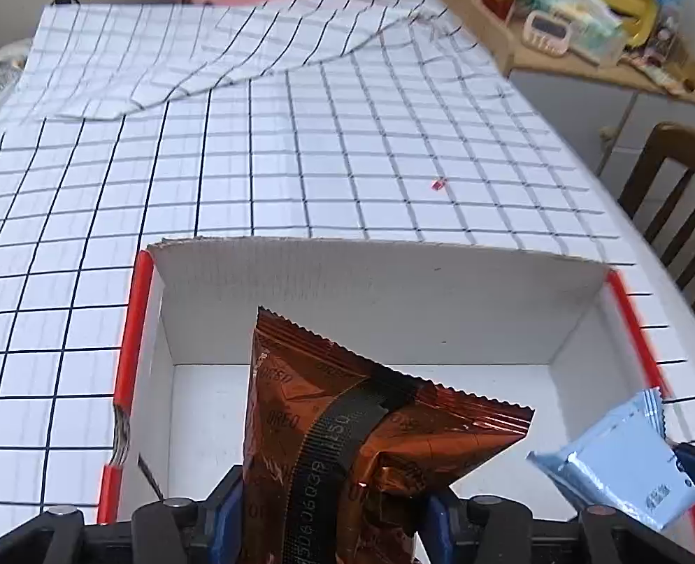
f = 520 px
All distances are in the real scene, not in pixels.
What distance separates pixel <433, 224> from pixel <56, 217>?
It's about 13.5 inches.
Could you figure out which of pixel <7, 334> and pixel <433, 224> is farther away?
Farther: pixel <433, 224>
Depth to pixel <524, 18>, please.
Around 31.6 inches.
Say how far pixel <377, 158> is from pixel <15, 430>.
I get 16.3 inches.
